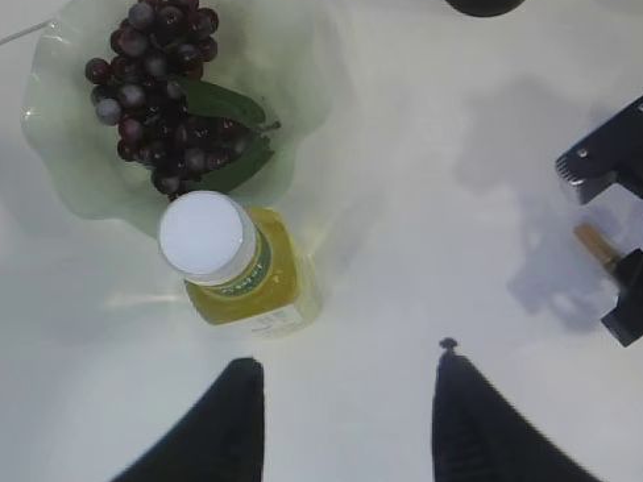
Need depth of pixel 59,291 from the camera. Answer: ~50 cm
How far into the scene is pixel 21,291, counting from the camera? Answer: ~50 cm
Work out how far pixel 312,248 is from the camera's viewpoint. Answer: ~49 cm
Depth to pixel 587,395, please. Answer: ~45 cm
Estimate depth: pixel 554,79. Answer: ~50 cm
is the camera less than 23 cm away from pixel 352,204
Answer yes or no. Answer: no
